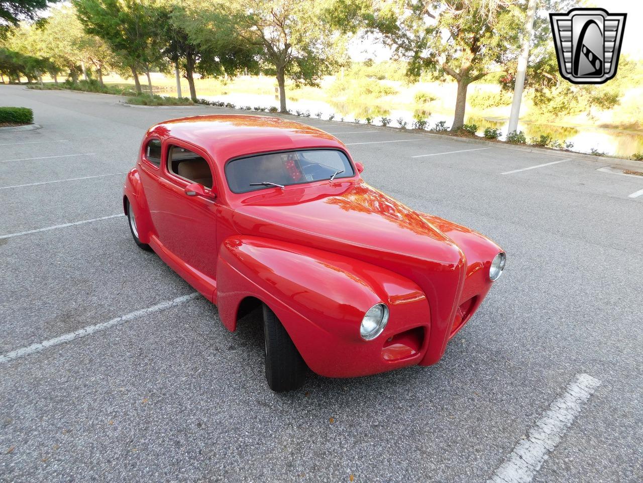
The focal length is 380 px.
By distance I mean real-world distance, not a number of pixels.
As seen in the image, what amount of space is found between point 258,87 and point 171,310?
62213 millimetres

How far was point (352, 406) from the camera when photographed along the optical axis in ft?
8.20

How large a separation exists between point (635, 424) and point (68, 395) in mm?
3702

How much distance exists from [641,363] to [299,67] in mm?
24583

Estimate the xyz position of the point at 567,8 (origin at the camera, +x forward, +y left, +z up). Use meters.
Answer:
(13.98, -9.15, 8.63)

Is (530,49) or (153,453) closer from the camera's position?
(153,453)

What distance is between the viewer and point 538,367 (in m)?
2.90

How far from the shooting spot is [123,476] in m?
2.01

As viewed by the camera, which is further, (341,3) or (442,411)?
(341,3)

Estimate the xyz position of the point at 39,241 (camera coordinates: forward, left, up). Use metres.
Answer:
(4.86, 3.64, 0.00)

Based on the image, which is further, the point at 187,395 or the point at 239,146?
the point at 239,146

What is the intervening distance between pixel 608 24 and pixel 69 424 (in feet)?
45.4

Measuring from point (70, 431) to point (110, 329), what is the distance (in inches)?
42.1

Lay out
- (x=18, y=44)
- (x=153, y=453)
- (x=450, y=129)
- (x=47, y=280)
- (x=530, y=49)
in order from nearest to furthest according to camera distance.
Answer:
(x=153, y=453) < (x=47, y=280) < (x=530, y=49) < (x=450, y=129) < (x=18, y=44)

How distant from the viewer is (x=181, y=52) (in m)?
28.5

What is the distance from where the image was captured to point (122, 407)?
7.98ft

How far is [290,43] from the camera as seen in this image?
2167 centimetres

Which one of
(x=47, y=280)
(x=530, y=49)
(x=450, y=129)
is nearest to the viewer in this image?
(x=47, y=280)

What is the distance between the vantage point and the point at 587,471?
2.11 m

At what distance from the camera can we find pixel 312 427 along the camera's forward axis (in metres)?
2.34

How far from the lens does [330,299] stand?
211 centimetres

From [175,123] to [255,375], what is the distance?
2750mm

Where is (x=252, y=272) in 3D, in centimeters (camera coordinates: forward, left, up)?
(247, 45, -21)
